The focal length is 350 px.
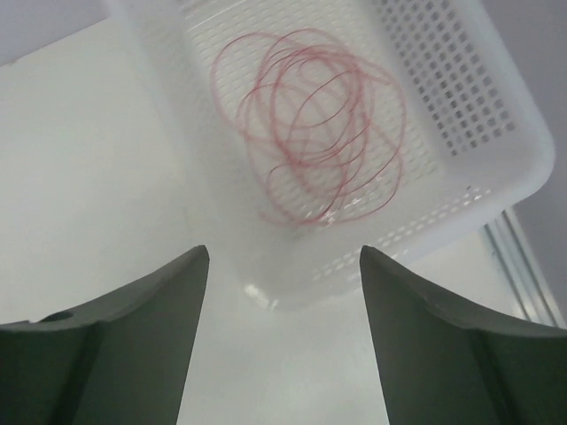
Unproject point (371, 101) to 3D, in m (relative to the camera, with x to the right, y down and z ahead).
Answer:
(0.103, -0.133, 0.423)

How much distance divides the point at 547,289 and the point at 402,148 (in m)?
0.237

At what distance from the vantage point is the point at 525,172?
0.927 ft

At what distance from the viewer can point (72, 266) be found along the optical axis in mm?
413

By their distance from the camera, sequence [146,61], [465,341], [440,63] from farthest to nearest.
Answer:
[440,63], [146,61], [465,341]

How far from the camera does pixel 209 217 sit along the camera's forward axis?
408 millimetres

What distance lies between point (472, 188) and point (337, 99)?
0.194 m

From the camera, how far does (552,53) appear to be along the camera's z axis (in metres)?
0.301

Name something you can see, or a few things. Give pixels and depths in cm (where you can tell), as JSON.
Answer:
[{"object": "white basket", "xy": [477, 177], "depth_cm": 32.1}, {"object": "fine red wire", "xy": [309, 123]}]

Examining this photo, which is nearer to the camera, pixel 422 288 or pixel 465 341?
pixel 465 341

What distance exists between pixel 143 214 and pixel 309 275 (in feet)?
0.754

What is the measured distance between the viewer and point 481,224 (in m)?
0.279

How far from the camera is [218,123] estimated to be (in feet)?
1.373

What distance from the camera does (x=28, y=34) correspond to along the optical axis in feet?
1.323

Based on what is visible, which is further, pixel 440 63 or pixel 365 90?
pixel 365 90

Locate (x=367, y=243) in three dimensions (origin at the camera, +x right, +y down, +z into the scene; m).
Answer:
(0.093, 0.037, 0.402)

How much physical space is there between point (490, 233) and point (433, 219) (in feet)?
0.547

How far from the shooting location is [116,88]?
43.5 centimetres
